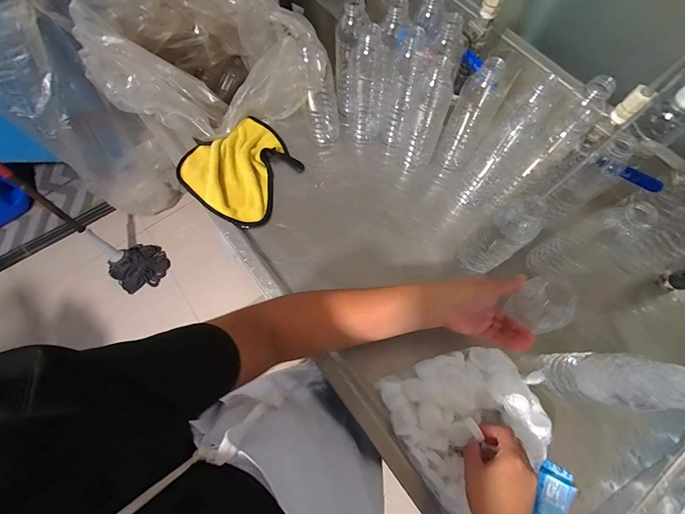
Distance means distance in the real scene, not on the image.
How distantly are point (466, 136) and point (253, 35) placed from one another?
49.6 centimetres

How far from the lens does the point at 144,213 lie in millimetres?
1528

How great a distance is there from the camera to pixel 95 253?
4.612ft

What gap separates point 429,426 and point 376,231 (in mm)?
317

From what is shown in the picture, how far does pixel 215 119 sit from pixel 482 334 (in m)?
0.684

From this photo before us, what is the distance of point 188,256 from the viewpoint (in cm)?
164.5

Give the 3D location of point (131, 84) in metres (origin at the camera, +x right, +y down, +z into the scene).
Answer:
(-0.436, -0.356, 0.670)

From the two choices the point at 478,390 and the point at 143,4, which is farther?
the point at 143,4

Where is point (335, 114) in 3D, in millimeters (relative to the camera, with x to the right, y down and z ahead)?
(-13, -260, 593)

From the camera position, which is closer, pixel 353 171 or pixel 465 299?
pixel 465 299

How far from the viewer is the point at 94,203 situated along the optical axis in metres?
1.522

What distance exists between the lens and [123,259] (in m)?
1.415

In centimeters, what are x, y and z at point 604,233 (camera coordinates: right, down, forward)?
(32.4, -2.9, 40.1)

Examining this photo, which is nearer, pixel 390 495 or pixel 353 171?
pixel 353 171

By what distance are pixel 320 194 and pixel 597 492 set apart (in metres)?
0.611

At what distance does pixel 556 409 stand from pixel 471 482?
21.2 cm

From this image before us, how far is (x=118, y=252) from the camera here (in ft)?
4.631

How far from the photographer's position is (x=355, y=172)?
62.6cm

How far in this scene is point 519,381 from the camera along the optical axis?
0.462 m

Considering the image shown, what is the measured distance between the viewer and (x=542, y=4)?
1.984ft

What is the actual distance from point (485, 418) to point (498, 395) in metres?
0.045

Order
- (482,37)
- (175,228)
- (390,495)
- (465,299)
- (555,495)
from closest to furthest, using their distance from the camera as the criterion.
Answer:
(465,299), (555,495), (482,37), (390,495), (175,228)

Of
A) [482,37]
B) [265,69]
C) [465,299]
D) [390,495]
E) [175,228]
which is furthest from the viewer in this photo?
[175,228]
